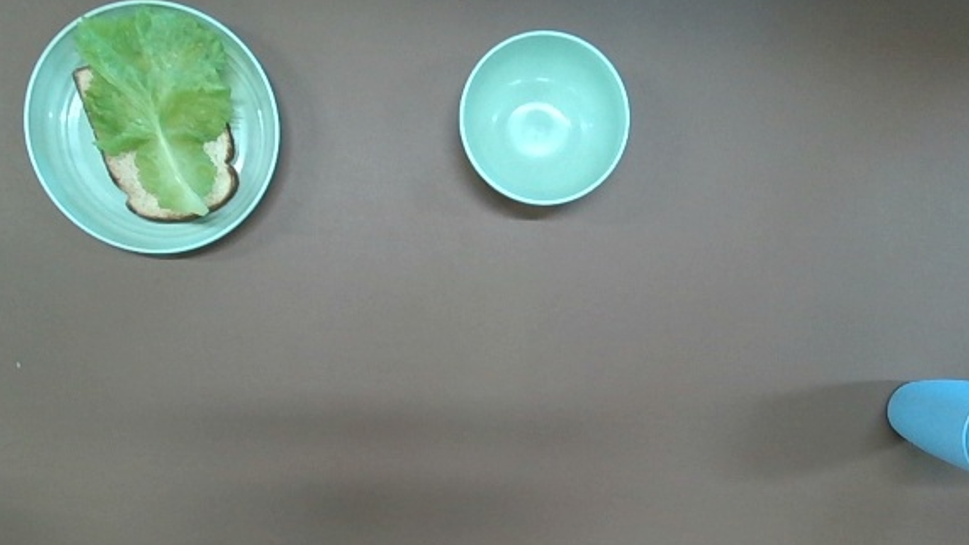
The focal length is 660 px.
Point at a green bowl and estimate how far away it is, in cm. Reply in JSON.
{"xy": [543, 109], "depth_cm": 55.4}
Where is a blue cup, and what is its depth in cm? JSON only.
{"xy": [951, 418], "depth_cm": 53.5}
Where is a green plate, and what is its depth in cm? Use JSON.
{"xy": [68, 163], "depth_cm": 53.3}
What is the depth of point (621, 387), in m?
0.595
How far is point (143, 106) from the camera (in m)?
0.511
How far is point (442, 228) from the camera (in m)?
0.573
